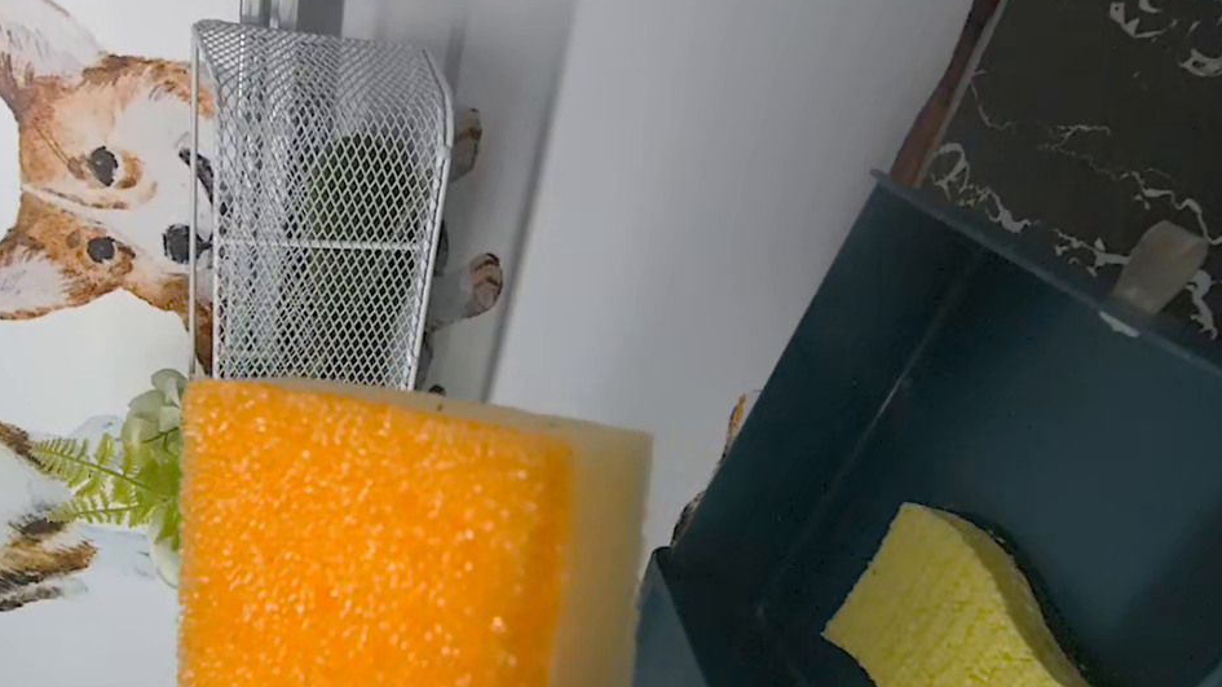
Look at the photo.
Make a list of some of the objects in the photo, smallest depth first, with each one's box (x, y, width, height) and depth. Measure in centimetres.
silver wire mesh basket: [191, 22, 262, 366]; 41.2 cm
green plant: [35, 369, 151, 214]; 64.5 cm

